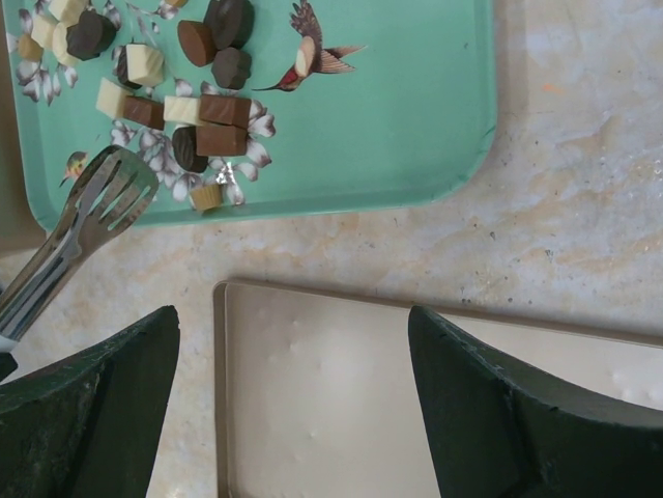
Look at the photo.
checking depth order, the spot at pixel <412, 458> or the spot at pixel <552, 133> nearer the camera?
The spot at pixel <552, 133>.

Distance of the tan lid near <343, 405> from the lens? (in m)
0.311 m.

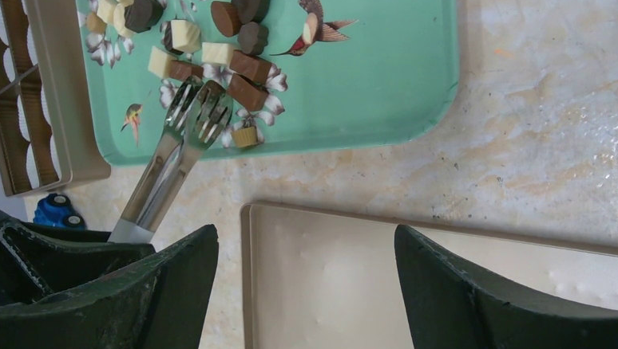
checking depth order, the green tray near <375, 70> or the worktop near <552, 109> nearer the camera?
The worktop.

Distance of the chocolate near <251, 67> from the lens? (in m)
0.310 m.

